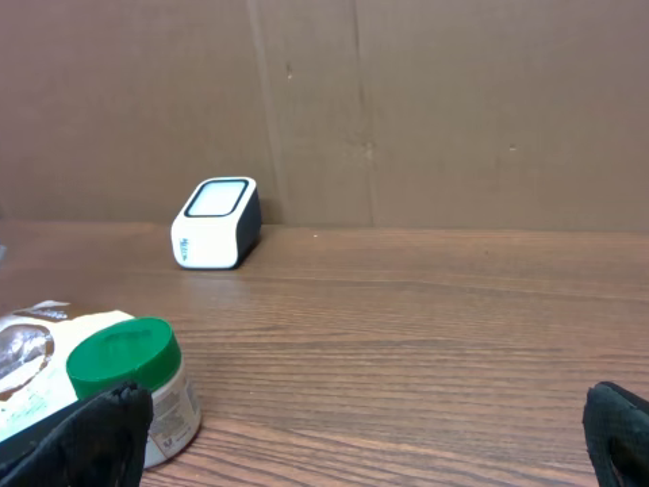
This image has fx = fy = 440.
Measured left/right from the fingertips, the green-lidded jar at (x=131, y=352) sits 161 mm left.
The remaining forward travel before the fingers are even with the green-lidded jar at (x=131, y=352) is 156 mm.
